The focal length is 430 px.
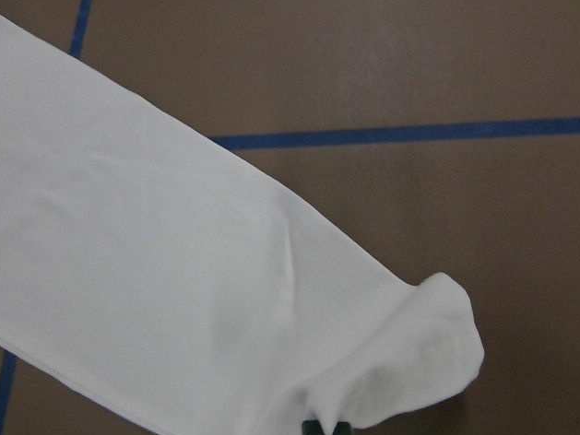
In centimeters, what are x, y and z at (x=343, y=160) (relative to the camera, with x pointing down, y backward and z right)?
(-3.4, -25.7, 3.2)

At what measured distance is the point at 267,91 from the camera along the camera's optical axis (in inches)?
11.05

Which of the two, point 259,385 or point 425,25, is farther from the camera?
point 425,25

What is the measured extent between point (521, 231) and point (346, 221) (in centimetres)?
9.3

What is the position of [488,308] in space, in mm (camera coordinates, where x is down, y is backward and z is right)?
(47, -220, 102)

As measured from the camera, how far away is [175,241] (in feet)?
0.85

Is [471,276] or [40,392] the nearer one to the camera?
[471,276]

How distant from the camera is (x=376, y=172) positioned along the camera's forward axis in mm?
251

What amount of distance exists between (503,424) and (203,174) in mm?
211

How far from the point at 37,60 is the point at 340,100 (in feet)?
0.78

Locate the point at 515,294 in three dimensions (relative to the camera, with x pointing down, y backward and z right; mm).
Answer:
(40, -219, 116)

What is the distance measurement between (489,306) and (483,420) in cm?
5.5

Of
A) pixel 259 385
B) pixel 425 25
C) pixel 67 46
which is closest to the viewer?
pixel 259 385

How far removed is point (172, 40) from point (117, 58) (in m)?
0.04

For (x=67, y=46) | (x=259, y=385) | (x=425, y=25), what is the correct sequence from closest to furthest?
(x=259, y=385) → (x=425, y=25) → (x=67, y=46)

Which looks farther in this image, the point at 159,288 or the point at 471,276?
the point at 159,288

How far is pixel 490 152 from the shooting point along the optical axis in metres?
0.24

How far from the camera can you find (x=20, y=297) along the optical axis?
268 mm

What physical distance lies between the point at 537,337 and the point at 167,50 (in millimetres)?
293

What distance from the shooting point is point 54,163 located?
0.29 m

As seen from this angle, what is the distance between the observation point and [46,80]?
317 millimetres

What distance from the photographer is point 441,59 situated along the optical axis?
266mm

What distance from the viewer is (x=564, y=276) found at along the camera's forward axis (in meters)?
0.22
